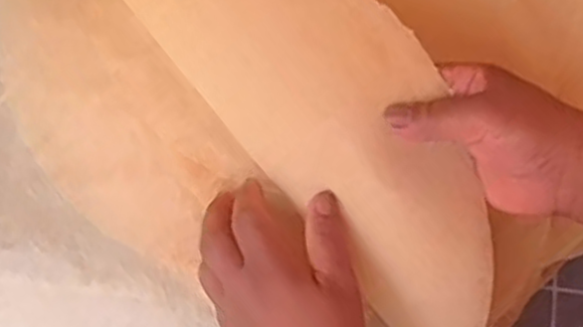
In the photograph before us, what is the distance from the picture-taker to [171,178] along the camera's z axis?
0.528 meters

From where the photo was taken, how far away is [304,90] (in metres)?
0.432

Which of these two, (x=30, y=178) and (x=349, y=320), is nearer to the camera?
(x=349, y=320)

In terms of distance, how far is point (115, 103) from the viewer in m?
0.539

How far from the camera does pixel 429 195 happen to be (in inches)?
16.93

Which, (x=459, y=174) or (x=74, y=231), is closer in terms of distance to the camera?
(x=459, y=174)

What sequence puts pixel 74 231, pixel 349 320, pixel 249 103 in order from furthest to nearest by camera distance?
pixel 74 231, pixel 249 103, pixel 349 320

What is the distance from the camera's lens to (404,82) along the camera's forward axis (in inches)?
16.86

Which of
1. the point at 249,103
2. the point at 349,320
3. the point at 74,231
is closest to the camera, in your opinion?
the point at 349,320

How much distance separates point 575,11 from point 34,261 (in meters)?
0.418

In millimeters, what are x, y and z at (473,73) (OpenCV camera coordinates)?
(103, -51, 424)

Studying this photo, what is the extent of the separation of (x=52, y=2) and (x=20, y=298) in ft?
0.683

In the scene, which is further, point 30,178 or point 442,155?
point 30,178

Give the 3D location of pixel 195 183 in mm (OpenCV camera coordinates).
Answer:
(-65, 13, 526)

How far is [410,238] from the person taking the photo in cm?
43.8

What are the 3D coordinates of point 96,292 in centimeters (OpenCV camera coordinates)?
(-13.1, 8.6, 52.3)

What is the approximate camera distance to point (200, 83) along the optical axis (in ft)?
1.629

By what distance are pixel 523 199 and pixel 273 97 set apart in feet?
0.507

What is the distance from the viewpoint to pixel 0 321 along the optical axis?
1.744 feet

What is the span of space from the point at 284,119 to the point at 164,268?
14.6 centimetres

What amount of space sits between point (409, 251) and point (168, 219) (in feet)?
0.574

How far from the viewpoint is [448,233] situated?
0.431m

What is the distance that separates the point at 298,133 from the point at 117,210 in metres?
0.156
